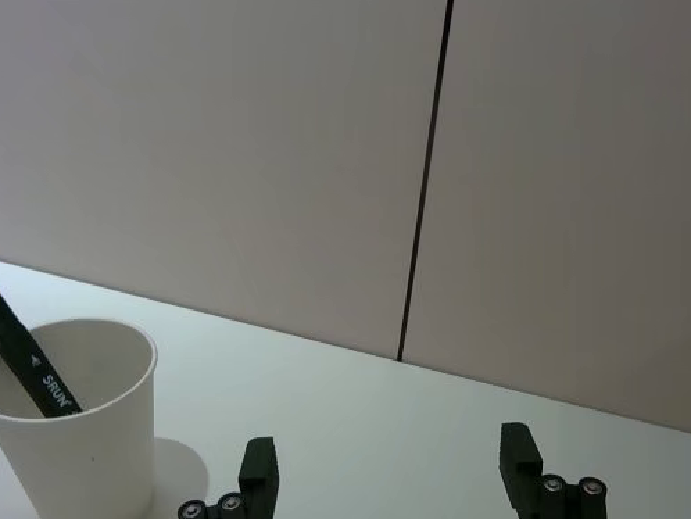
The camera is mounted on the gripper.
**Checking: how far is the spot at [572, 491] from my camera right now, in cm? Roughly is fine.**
about 15 centimetres

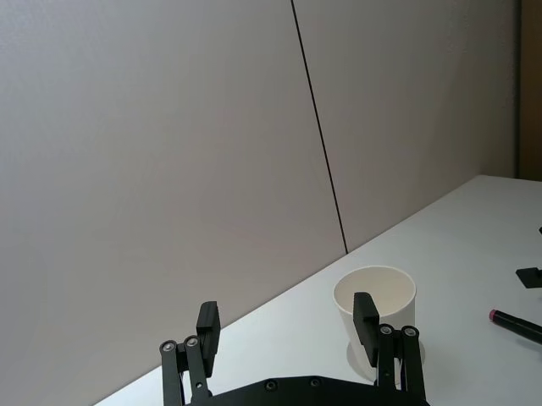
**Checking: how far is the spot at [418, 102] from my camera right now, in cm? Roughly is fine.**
about 65 centimetres

